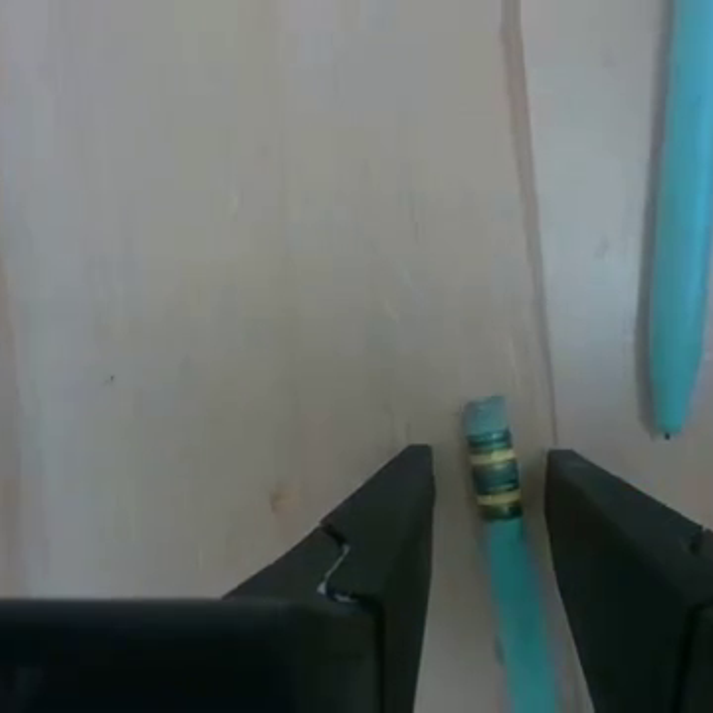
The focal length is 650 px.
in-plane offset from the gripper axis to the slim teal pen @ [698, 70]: 4 cm to the right, 6 cm up
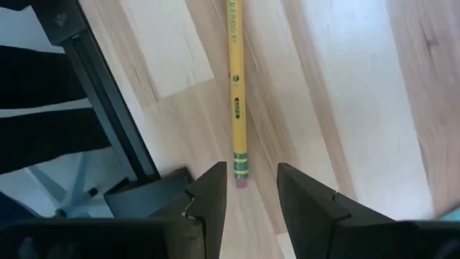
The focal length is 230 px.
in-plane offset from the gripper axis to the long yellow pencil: 1 cm to the left, 5 cm up
